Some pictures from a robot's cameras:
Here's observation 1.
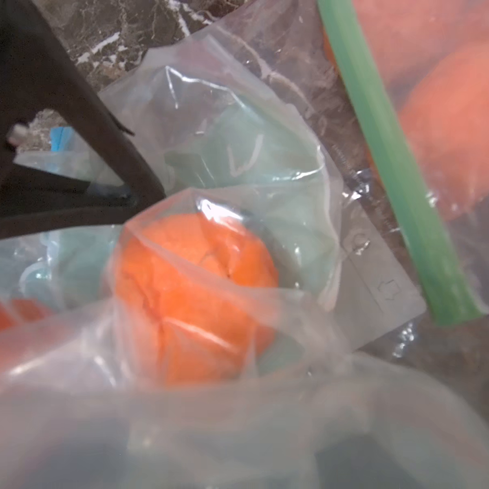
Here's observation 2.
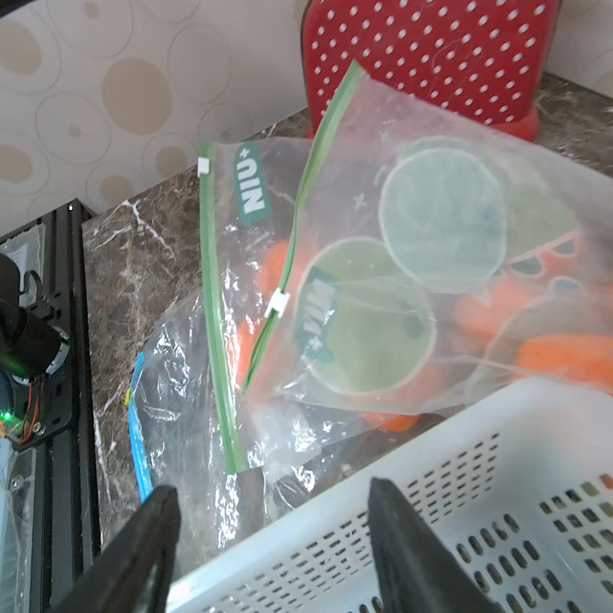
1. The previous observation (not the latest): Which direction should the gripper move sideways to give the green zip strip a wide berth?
Left.
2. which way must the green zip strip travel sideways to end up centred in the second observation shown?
Right.
